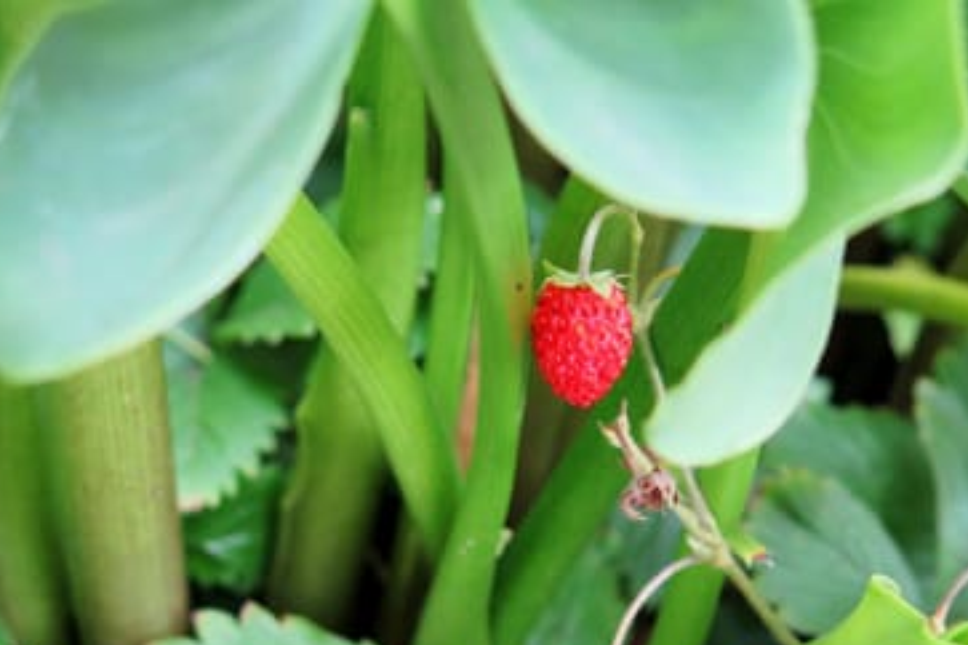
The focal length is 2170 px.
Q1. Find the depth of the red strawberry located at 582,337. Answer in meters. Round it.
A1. 0.27 meters

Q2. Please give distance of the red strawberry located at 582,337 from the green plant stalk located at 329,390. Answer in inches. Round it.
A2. 3 inches

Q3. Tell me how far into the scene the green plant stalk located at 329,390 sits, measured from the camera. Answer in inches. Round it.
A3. 13 inches

